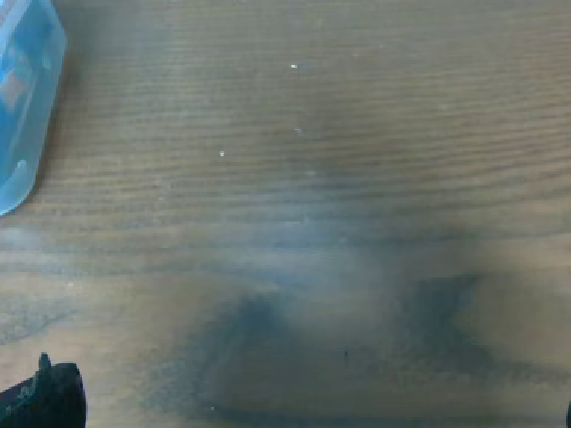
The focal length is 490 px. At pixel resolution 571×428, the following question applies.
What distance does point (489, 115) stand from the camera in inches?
9.20

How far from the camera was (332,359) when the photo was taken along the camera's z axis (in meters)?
0.179

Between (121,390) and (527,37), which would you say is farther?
(527,37)

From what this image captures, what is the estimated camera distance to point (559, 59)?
25.2 centimetres

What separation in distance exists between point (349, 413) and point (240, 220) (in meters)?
0.088

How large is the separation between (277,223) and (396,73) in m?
0.104

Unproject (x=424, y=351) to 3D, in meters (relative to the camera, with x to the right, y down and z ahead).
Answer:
(0.053, 0.052, 0.180)

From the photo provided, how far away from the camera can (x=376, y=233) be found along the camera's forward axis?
20.4cm

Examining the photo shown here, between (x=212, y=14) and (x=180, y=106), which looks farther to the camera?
(x=212, y=14)

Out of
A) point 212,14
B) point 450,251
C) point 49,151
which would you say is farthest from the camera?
point 212,14

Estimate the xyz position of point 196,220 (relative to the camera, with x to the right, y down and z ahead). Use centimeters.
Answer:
(-3.6, 0.3, 20.7)

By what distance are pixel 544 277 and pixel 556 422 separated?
0.186ft

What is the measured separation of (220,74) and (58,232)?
104 mm

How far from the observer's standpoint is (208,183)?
0.216m

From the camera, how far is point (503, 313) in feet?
0.612

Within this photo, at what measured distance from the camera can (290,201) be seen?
21.1cm

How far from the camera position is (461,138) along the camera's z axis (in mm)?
227

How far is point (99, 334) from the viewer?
0.185 metres

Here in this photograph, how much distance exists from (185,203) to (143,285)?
0.038 metres

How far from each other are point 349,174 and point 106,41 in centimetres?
14.1

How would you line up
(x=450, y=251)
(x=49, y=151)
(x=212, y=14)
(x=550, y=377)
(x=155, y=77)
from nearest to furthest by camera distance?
(x=550, y=377) < (x=450, y=251) < (x=49, y=151) < (x=155, y=77) < (x=212, y=14)

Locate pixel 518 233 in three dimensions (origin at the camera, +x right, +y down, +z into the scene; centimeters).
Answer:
(10.0, 0.8, 20.3)
